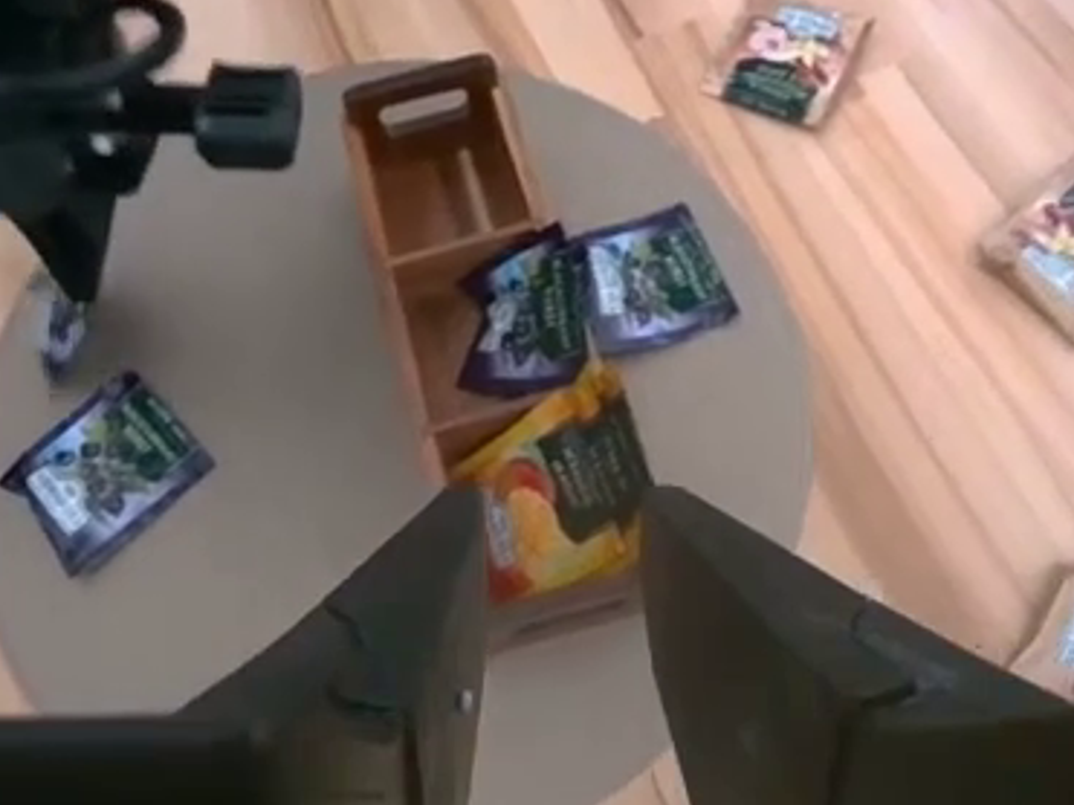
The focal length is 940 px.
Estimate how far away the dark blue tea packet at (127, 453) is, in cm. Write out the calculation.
Actual size ≈ 7.1 cm
Edge pixels: (44, 525), (174, 414)
Size in pixels = √((174 − 44)² + (525 − 414)²) = 171 px
Depth = focal length × actual size / size in pixels = 940 × 7.1 / 171 = 39.0 cm
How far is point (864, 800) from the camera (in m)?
0.059
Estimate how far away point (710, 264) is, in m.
0.436
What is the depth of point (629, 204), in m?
0.453
